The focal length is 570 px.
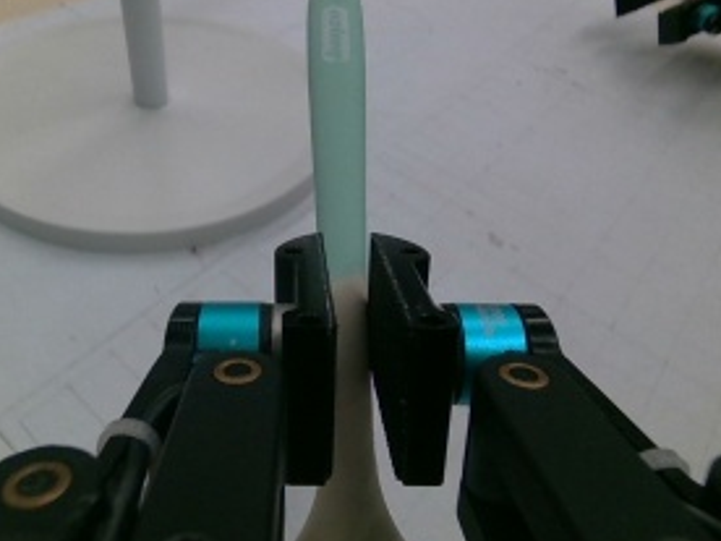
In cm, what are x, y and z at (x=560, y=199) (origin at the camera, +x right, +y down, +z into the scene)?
(10.7, -3.9, 32.2)

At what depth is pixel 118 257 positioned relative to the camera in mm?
237

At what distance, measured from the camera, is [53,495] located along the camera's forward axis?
5.1cm

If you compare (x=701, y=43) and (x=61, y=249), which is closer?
(x=61, y=249)

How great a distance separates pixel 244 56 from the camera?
34.5 centimetres

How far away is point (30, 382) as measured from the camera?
19.1 cm

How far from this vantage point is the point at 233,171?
27.1cm

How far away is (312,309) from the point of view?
84 millimetres

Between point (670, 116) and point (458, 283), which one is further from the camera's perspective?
point (670, 116)

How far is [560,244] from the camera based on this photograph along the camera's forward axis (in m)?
0.297

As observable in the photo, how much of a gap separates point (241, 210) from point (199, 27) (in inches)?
7.07

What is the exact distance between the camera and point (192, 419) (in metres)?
0.061

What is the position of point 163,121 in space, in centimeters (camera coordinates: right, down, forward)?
(-10.4, -7.9, 28.7)

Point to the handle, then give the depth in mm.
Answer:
[340, 113], 117 mm

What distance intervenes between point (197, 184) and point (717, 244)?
0.271 m

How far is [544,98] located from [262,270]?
0.250 metres

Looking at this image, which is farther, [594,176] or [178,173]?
[594,176]

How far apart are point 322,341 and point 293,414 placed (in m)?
0.011
